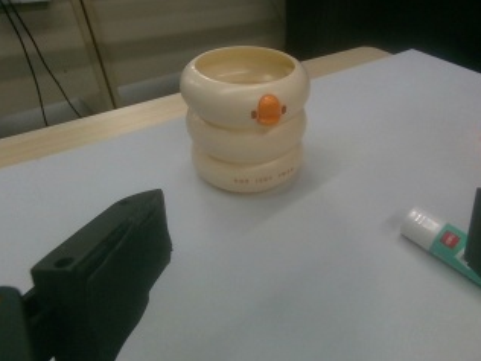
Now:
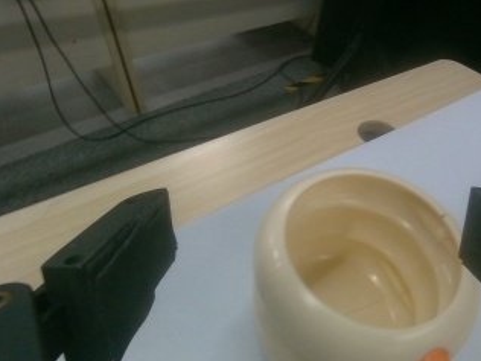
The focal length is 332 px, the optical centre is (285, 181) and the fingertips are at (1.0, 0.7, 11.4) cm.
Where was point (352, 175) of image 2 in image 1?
[240, 48]
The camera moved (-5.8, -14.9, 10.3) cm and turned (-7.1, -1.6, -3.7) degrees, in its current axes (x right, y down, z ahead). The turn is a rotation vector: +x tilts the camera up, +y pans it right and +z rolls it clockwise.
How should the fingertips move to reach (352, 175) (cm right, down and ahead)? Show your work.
Same point in image 1: (240, 48)
Lens distortion: small
With the camera's turn undone = (240, 48) rotated by (7.1, 1.6, 3.7) degrees = (258, -5)
Shift in y = -5 - 175 = -180 px
Pixels from centre = -5 - 181 = -186 px
Depth = (focal length * move down - pixels from centre * move ahead) / shift = (332 * (-14.9) - (-186) * 10.3) / (-180) = (-4946.8 - (-1915.8)) / (-180) = -3031 / (-180) = 16.8 cm
Right of the camera = (x - centre x) * depth / focal length = (352 - 285) * 16.8 / 332 = 3.4 cm
Down from the camera = (y - centre y) * depth / focal length = (175 - 181) * 16.8 / 332 = -0.3 cm
From the fingertips = (right, down, depth) - fingertips = (3.4, -0.3, 16.8) - (1.0, 0.7, 11.4) = (2.4, -1.0, 5.4) cm
Is that point where the fingertips would close? no
